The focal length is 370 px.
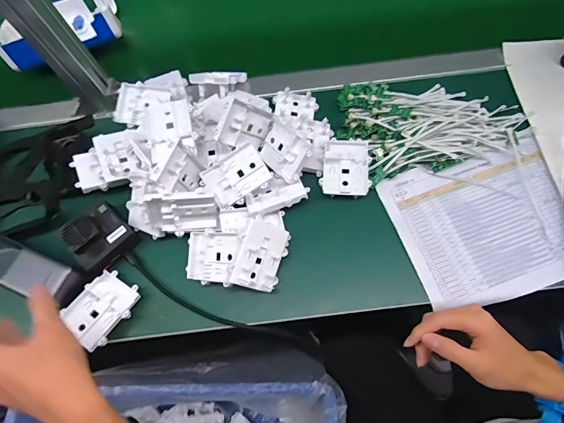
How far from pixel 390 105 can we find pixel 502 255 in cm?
25.5

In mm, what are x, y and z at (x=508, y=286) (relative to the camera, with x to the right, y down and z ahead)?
(282, 93, 439)

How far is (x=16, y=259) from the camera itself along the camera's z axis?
475 mm

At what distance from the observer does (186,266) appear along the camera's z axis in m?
0.49

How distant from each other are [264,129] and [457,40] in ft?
2.31

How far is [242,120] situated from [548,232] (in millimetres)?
426

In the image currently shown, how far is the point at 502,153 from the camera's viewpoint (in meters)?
0.50

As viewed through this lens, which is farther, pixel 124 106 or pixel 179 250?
pixel 124 106

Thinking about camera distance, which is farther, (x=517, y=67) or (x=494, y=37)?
(x=494, y=37)

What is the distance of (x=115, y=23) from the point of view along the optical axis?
612 millimetres

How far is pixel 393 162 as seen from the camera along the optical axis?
49.7 cm

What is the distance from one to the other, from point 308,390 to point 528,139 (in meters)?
0.50

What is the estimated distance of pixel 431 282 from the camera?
0.45 m

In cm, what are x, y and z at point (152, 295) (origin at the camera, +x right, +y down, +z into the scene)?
(-16.6, 10.8, 48.3)

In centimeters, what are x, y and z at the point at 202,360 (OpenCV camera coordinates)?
(-16.4, 31.2, 77.8)

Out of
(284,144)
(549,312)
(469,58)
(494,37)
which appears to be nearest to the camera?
(284,144)

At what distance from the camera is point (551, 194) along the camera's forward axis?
0.47 m

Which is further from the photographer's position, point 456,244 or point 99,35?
point 99,35

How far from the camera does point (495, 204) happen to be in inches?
18.86

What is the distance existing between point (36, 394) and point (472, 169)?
0.55 meters

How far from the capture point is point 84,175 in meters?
0.53

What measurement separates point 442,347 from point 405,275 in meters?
0.11

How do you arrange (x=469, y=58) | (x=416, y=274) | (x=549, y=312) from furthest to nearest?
(x=549, y=312)
(x=469, y=58)
(x=416, y=274)
